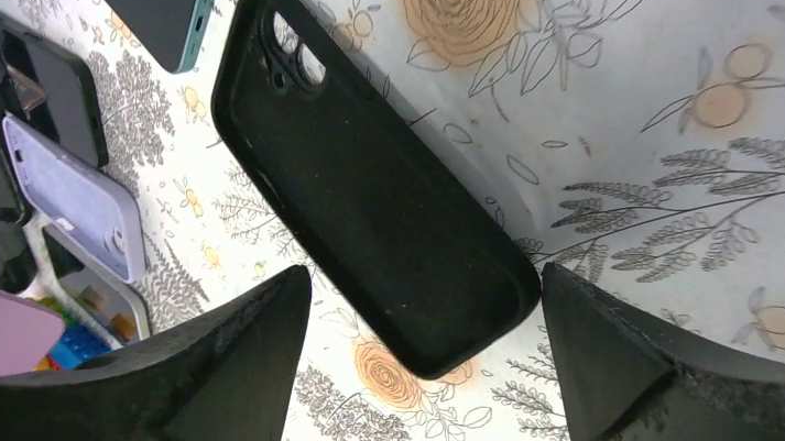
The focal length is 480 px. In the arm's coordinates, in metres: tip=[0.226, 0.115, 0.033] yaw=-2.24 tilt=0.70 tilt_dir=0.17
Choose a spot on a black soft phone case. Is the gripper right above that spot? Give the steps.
Black soft phone case: pixel (427, 267)
Spot straight below the gripper: (463, 244)
Gap right in the image: about -0.015 m
Gap up in the image: about -0.015 m
Image right, in the arm's axes = (cos(yaw), sin(yaw)) = (cos(-2.24), sin(-2.24)) = (-0.620, -0.784)
Image up, in the arm's axes = (-sin(yaw), cos(yaw)) = (0.784, -0.620)
Move = gap right * image right + gap up * image up = -0.015 * (-0.620, -0.784) + (-0.015) * (0.784, -0.620) = (-0.002, 0.021) m
New position = tip + move = (0.226, 0.115) + (-0.002, 0.021) = (0.224, 0.136) m
Length of the move = sqrt((-0.002)^2 + 0.021^2) = 0.021 m
Lined up (within 0.02 m)? 0.021 >= 0.02, so no
